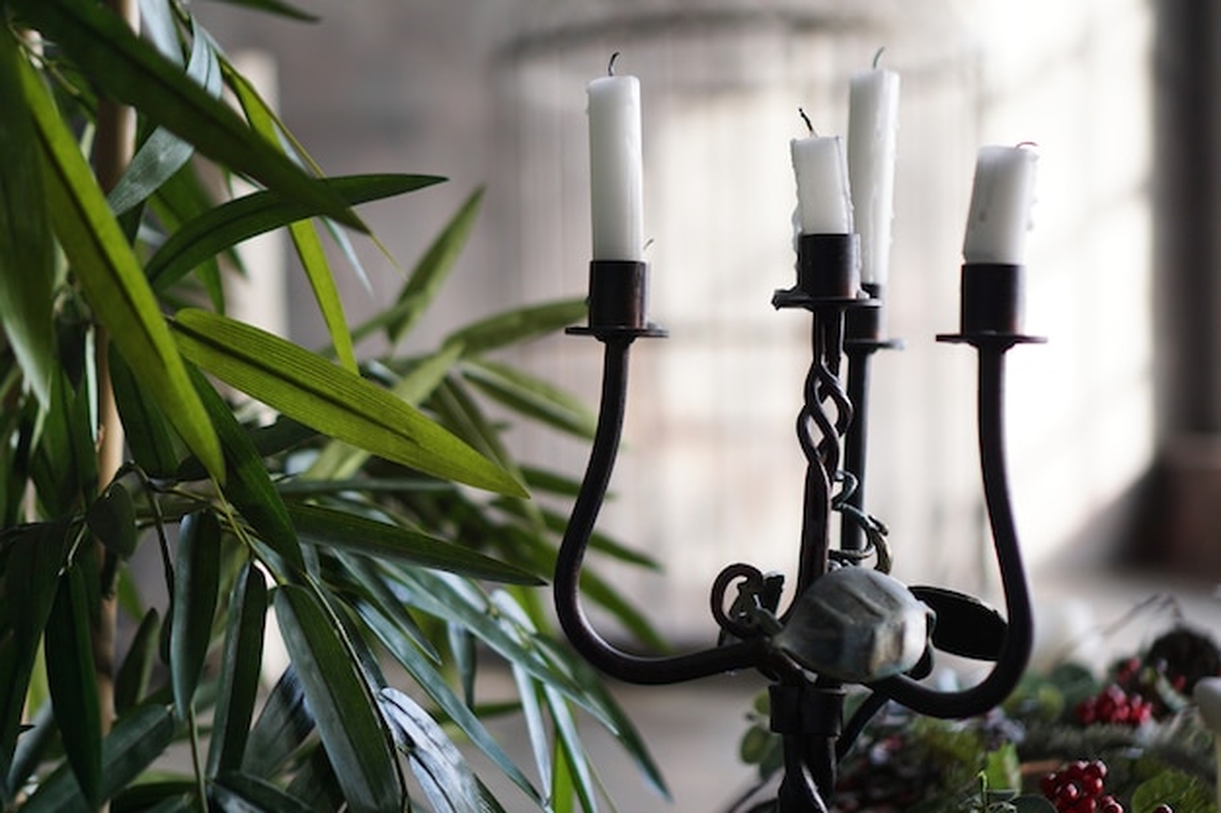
In the actual world, the white candle seen at (872, 166) is how far from the curved metal arm seen at (1003, 556) (centimetres)? Answer in a sentence.
The segment joining the white candle seen at (872, 166) and the curved metal arm seen at (1003, 556) has a length of 20.8cm.
Let me know the depth of the curved metal arm seen at (1003, 556). Use centimetres. Answer in a sentence.
Measured from the camera, the curved metal arm seen at (1003, 556) is 81.0cm away.
What's the depth to the white candle seen at (872, 166) (centimetres)? Answer in a sentence.
Looking through the camera, the white candle seen at (872, 166) is about 93.4cm away.
What's the front-to-back distance from the spot at (69, 172) to the twisted metal stem seen at (822, 443), relative to the camera (centimetres)? Answer in a sentence.
Relative to the camera, the twisted metal stem seen at (822, 443) is deeper than the spot at (69, 172) by 12.4cm.
Give me the range from the camera to the spot at (824, 246). Use centimetres. Answer in a sentence.
The range from the camera to the spot at (824, 246) is 83.4cm.
Work out how far the spot at (129, 303) is from the camera's viewpoint. Use centimetres. Answer in a sentence.
The z-distance from the camera to the spot at (129, 303) is 76.1cm.
